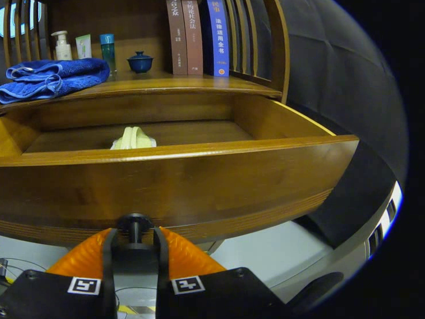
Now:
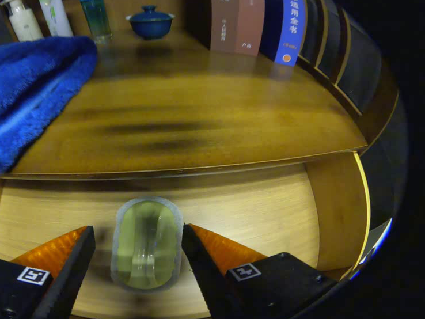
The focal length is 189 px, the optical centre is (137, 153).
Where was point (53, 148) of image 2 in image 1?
[88, 92]
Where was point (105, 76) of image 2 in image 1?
[113, 81]
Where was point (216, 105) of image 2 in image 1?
[167, 83]
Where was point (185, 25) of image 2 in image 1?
[163, 68]
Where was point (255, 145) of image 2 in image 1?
[184, 87]
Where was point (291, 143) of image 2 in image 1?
[206, 87]
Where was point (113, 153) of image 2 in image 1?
[118, 90]
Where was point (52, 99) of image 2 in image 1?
[88, 79]
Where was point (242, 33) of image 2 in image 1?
[191, 61]
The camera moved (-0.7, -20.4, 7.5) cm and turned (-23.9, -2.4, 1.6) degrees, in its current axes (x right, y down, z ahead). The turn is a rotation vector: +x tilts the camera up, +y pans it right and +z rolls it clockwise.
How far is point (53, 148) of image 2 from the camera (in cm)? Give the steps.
In image 1: (88, 92)
Lens distortion: too large to triangulate
Depth ~ 13.2 cm
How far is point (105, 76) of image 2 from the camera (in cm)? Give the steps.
In image 1: (113, 81)
Lens distortion: too large to triangulate
Depth ~ 18.4 cm
